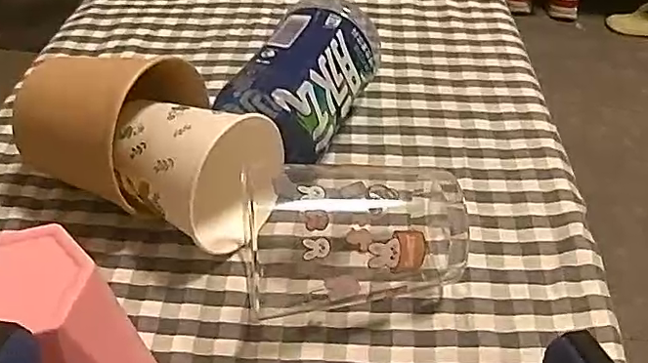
- To set a sponge in the same half of the image as the brown cup @ x=68, y=102, should the robot put it in the right or left half? Return JSON.
- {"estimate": "left"}
- Nudging the brown cup @ x=68, y=102 so it sits nearer the image's vertical centre line means moving it which way, right or left? Return JSON.
- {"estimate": "right"}
